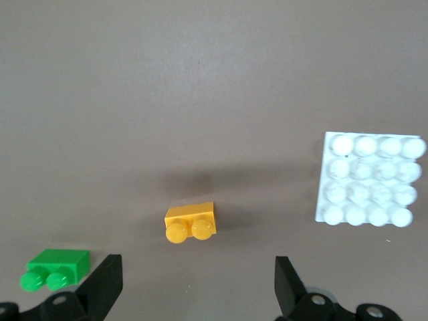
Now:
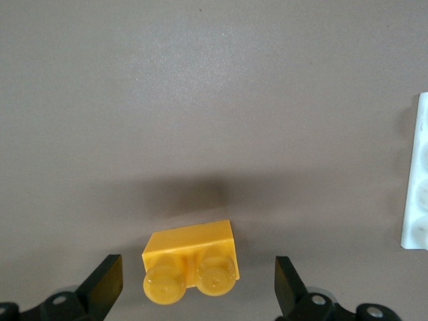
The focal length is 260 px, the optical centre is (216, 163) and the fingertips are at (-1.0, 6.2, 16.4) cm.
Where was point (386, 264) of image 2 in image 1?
[306, 230]
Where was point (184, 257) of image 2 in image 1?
[186, 221]
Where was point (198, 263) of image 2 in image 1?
[194, 224]
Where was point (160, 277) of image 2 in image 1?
[174, 229]
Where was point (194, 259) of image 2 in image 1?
[192, 221]
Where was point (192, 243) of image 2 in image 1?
[191, 213]
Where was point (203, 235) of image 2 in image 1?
[197, 209]
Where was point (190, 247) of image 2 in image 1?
[190, 215]
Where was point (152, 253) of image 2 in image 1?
[170, 217]
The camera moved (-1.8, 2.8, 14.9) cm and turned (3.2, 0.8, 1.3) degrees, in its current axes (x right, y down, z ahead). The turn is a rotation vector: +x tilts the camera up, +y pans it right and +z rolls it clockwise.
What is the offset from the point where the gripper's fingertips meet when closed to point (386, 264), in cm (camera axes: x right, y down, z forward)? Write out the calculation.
In image 1: (306, 230)
Lens distortion: small
Corrected for the turn = (306, 230) rotated by (-3.2, -0.8, -1.3) degrees = (305, 243)
Shift in x = 305 - 386 = -81 px
Pixels from centre = 305 - 216 = 89 px
Depth = (focal length × move right - pixels from centre × move ahead) / shift = (260 × (-1.8) - 89 × 14.9) / (-81) = (-468 - 1326.1) / (-81) = -1794.1 / (-81) = 22.1 cm
Right of the camera ≈ 14.7 cm
Down from the camera ≈ 8.7 cm
Offset = (right, down, depth) - fingertips = (14.7, 8.7, 22.1) - (-1.0, 6.2, 16.4) = (15.7, 2.5, 5.7) cm
Between the fingers? no
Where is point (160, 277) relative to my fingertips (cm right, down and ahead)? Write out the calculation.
In image 1: (174, 229)
Lens distortion: small
Corrected for the turn = (174, 229) rotated by (-3.2, -0.8, -1.3) degrees = (171, 246)
Shift in y = 246 - 277 = -31 px
Pixels from centre = 246 - 163 = 83 px
Depth = (focal length × move down - pixels from centre × move ahead) / shift = (260 × 2.8 - 83 × 14.9) / (-31) = (728 - 1236.7) / (-31) = -508.7 / (-31) = 16.4 cm
Right of the camera = (x - centre x) × depth / focal length = (160 - 216) × 16.4 / 260 = -3.5 cm
Down from the camera = (y - centre y) × depth / focal length = (277 - 163) × 16.4 / 260 = 7.2 cm
Offset = (right, down, depth) - fingertips = (-3.5, 7.2, 16.4) - (-1.0, 6.2, 16.4) = (-2.5, 1.0, 0.0) cm
Between the fingers? maybe
